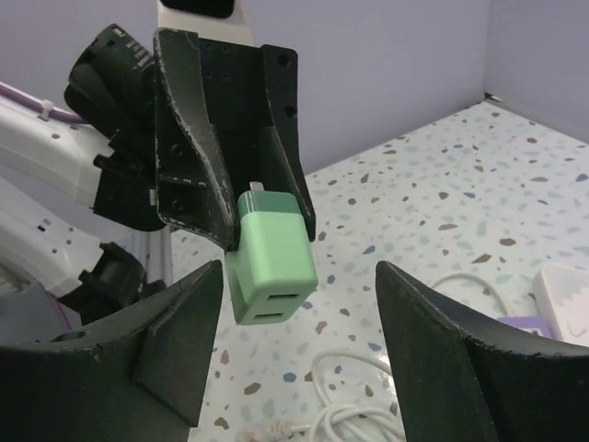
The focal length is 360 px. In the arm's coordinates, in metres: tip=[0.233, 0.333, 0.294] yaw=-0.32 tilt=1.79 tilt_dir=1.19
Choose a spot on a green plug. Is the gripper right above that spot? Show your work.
Green plug: pixel (271, 267)
Where the gripper would land: (298, 270)
Offset right in the image ≈ -0.005 m
Offset up in the image ≈ -0.013 m
Image right, in the arm's axes = (cos(yaw), sin(yaw)) = (cos(-0.32), sin(-0.32)) = (0.949, -0.315)
Image up, in the arm's axes = (-sin(yaw), cos(yaw)) = (0.315, 0.949)
Move = offset right · image right + offset up · image up = -0.005 · (0.949, -0.315) + (-0.013) · (0.315, 0.949) = (-0.009, -0.011) m
Target = tip + move = (0.233, 0.333) + (-0.009, -0.011) = (0.224, 0.322) m
Length of the move = √((-0.009)² + (-0.011)²) = 0.014 m
Lined up (within 0.02 m)? 0.014 < 0.02, so yes
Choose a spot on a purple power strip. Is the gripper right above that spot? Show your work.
Purple power strip: pixel (532, 324)
Where the gripper would land: (298, 270)
Offset right in the image ≈ 0.172 m
Offset up in the image ≈ 0.116 m (measured in the arm's xy plane; from this camera angle, the point appears below the landing spot)
Image right, in the arm's axes = (cos(yaw), sin(yaw)) = (cos(-0.32), sin(-0.32)) = (0.949, -0.315)
Image up, in the arm's axes = (-sin(yaw), cos(yaw)) = (0.315, 0.949)
Move = offset right · image right + offset up · image up = 0.172 · (0.949, -0.315) + 0.116 · (0.315, 0.949) = (0.200, 0.056) m
Target = tip + move = (0.233, 0.333) + (0.200, 0.056) = (0.433, 0.389) m
Length of the move = √(0.200² + 0.056²) = 0.208 m
Lined up (within 0.02 m)? 0.208 ≥ 0.02, so no
